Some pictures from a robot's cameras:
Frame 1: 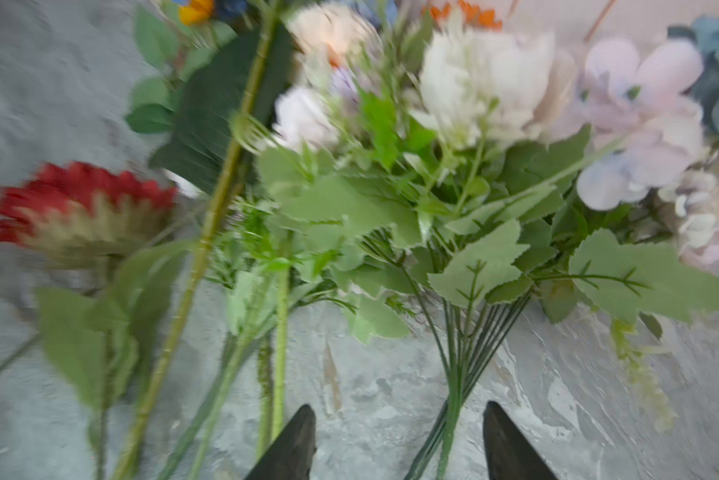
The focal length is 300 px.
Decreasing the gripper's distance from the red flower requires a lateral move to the left.
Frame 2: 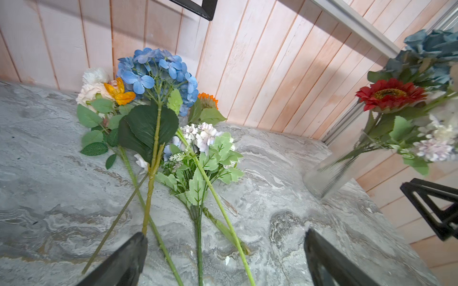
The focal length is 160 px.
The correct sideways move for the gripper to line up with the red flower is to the right.
